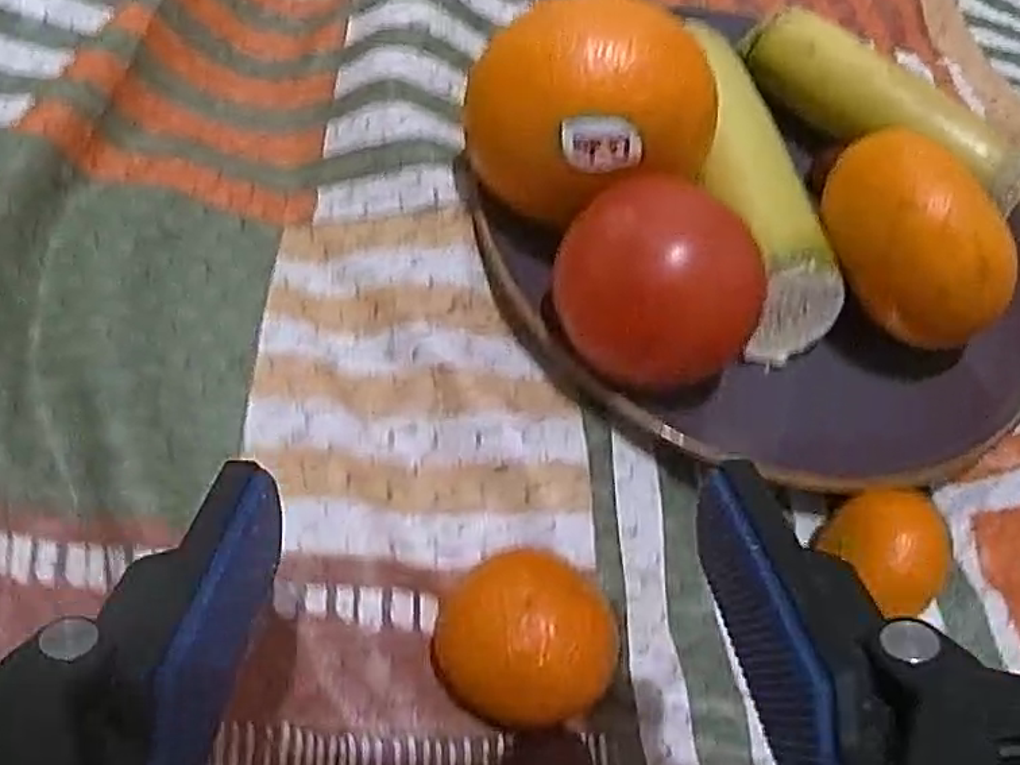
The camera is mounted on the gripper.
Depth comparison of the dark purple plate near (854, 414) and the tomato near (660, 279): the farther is the dark purple plate.
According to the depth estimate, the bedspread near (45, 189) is 20.1 centimeters from the camera.
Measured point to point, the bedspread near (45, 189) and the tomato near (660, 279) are 16.1 centimeters apart.
